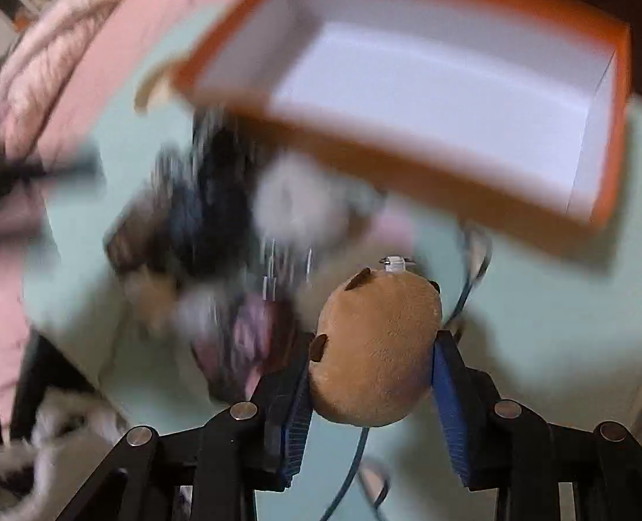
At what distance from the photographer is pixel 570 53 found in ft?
0.47

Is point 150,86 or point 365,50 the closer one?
point 365,50

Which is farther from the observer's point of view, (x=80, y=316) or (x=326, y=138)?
(x=80, y=316)

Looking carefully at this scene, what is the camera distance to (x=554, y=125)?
0.550 ft

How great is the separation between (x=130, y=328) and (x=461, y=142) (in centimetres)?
24.3

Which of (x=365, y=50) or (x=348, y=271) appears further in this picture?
(x=365, y=50)

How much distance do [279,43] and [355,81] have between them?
8.2cm

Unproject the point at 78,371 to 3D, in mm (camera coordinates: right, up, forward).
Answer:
(-203, -91, 236)

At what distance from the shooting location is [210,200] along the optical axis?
0.579ft

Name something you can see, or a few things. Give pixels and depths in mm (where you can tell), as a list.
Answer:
- blue cord (339, 497)
- white fluffy ball (292, 203): 176 mm
- brown plush toy (380, 354): 98 mm

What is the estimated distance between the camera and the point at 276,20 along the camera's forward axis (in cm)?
23.0

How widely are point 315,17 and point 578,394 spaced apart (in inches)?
12.41

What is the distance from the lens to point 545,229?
127mm

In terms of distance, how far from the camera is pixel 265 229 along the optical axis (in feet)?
0.60

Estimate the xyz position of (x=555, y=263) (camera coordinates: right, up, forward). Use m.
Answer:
(0.119, -0.002, 0.154)

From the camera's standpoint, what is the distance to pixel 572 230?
0.11m

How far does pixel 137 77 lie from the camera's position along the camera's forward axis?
313mm

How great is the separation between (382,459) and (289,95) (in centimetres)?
23.2
